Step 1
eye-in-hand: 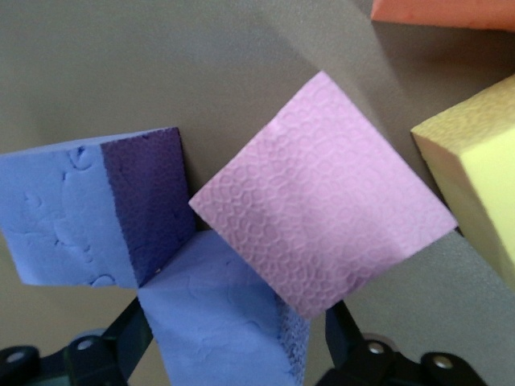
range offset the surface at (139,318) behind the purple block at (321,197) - 41 mm
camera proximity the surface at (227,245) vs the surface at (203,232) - the surface at (227,245)
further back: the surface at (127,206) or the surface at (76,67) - the surface at (76,67)
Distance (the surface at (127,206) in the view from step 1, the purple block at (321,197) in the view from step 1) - 77 mm
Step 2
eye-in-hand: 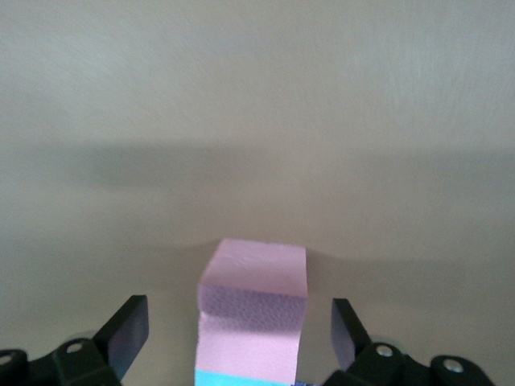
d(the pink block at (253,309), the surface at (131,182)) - 127 mm
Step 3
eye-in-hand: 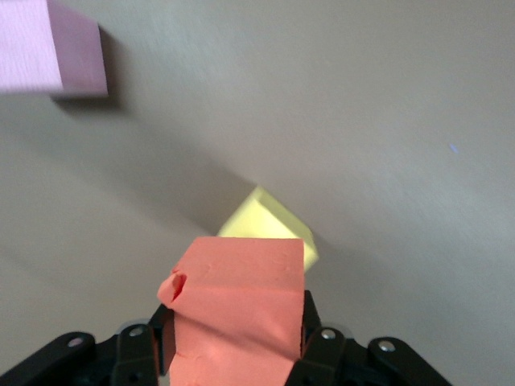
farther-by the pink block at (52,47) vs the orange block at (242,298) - 96 mm
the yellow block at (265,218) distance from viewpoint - 239 mm
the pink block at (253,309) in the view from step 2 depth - 170 mm
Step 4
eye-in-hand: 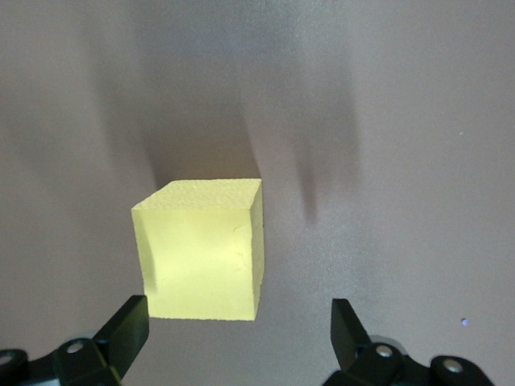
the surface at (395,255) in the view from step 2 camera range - 217 mm
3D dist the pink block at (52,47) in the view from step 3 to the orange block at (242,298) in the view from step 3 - 224 mm
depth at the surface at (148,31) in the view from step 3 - 270 mm
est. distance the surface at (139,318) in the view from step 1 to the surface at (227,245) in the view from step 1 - 50 mm
